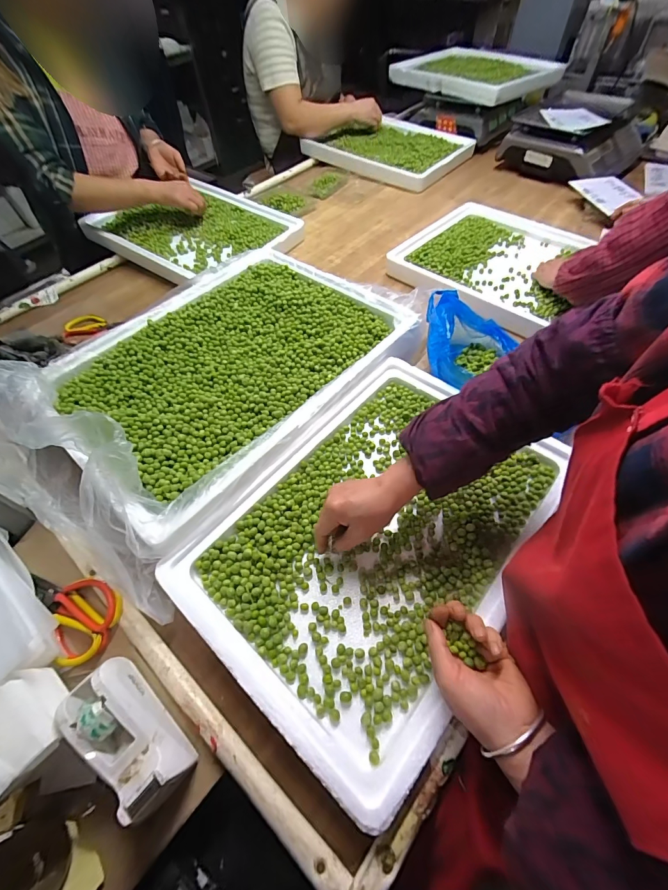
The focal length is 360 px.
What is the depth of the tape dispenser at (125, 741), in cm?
35.5
